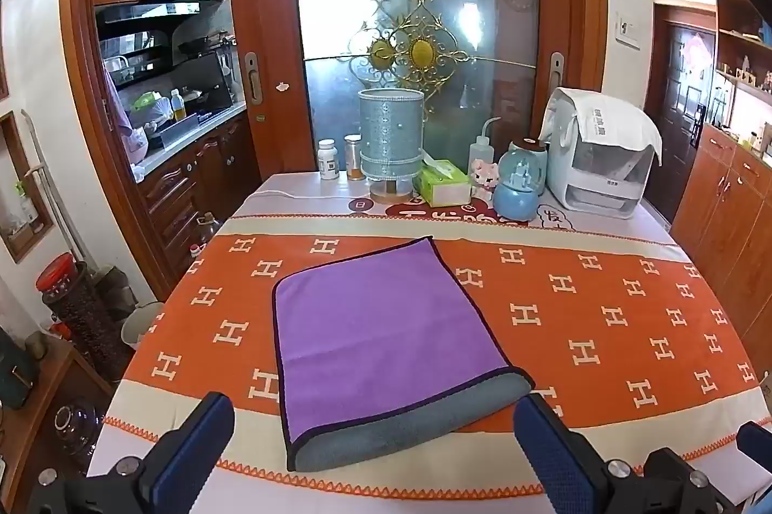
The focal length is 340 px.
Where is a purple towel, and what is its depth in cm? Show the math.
Location: (388, 358)
Endpoints: (280, 379), (486, 324)
Span in pixels = √((486 − 280)² + (379 − 324)²) = 213 px
Physical span ≈ 29.1 cm
Distance = focal length × physical span / span in pixels = 340 × 29.1 / 213 = 46.5 cm
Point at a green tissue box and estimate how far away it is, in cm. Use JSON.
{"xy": [440, 184], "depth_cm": 67.6}
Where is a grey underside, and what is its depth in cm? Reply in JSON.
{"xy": [355, 444], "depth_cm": 33.3}
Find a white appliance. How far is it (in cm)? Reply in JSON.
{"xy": [603, 142], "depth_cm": 53.5}
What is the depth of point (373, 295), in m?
0.509
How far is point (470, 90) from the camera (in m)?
0.718
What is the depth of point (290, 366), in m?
0.422
